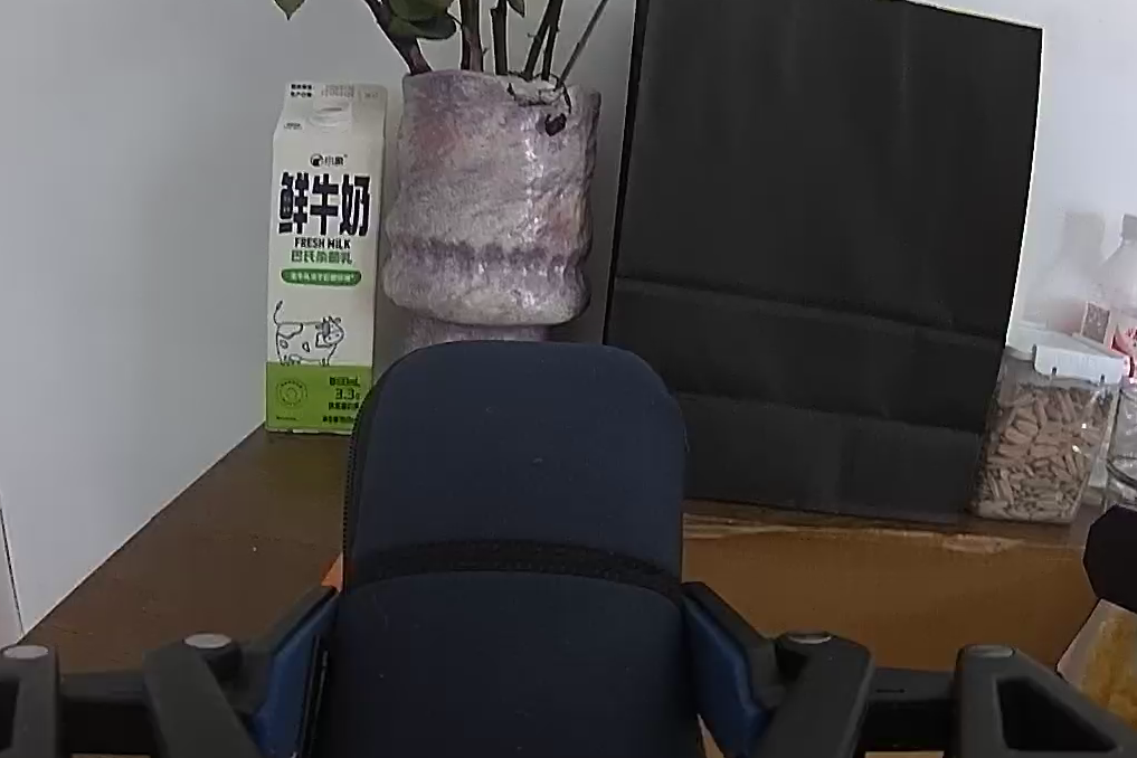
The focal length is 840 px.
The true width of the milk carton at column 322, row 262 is 2.8 inches.
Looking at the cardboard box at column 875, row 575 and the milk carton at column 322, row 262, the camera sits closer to the cardboard box.
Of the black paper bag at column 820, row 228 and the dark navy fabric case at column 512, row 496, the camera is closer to the dark navy fabric case.
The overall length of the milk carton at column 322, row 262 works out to 9.3 inches.
